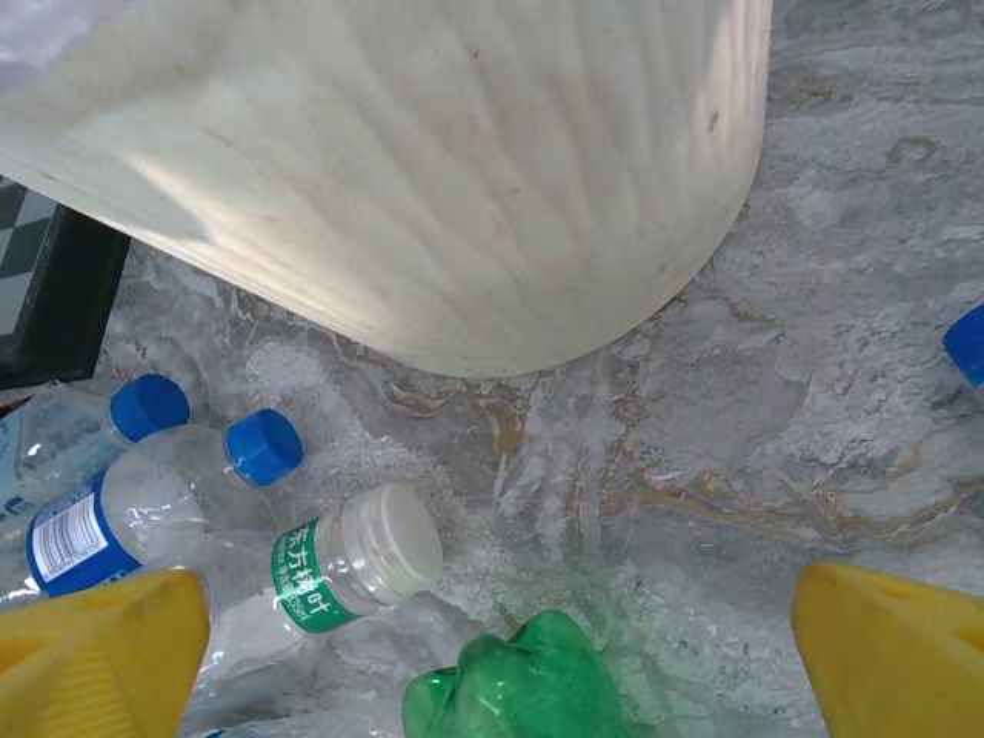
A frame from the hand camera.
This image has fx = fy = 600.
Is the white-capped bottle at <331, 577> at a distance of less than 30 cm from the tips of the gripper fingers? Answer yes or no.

yes

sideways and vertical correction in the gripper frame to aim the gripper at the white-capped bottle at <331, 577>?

left 5.6 cm, down 7.8 cm

